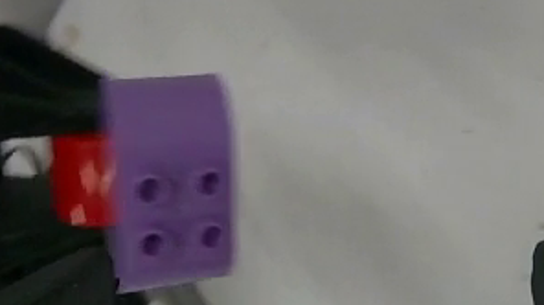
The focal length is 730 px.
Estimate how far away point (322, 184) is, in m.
0.465
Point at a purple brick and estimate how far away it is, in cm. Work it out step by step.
Pixel: (166, 124)
Edges: (164, 78), (175, 284)
Apparent span = √((175 - 164)² + (284 - 78)²) = 206 px
Actual span ≈ 5.6 cm
Distance from the camera = focal length · actual span / apparent span = 730 · 5.6 / 206 = 19.8 cm
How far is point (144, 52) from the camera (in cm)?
61.8
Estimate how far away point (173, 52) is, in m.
0.591
